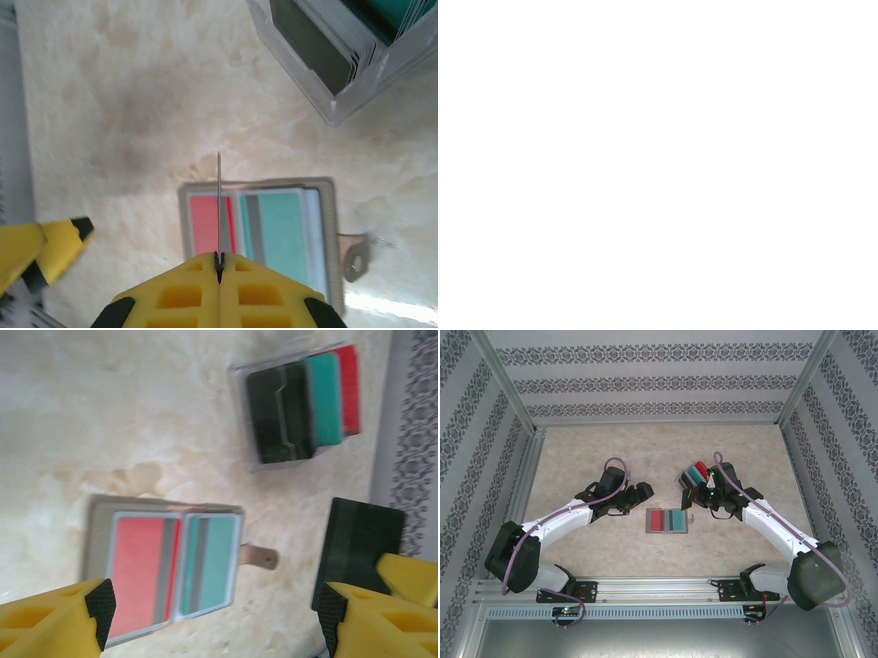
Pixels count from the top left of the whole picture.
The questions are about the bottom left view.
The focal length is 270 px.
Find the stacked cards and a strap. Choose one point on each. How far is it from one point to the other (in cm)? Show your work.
Stacked cards: pixel (321, 397), depth: about 26.6 cm
Strap: pixel (260, 557), depth: about 29.1 cm
Gap across the image: about 17.3 cm
Depth gap = 29.1 - 26.6 = 2.5 cm
Straight-line distance = sqrt(gap across the image^2 + depth gap^2) = sqrt(17.3^2 + 2.5^2) = 17.5 cm
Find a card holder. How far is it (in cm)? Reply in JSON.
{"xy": [98, 535], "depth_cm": 17.5}
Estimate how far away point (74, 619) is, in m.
0.069
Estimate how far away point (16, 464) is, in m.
0.144
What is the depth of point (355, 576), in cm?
19.2
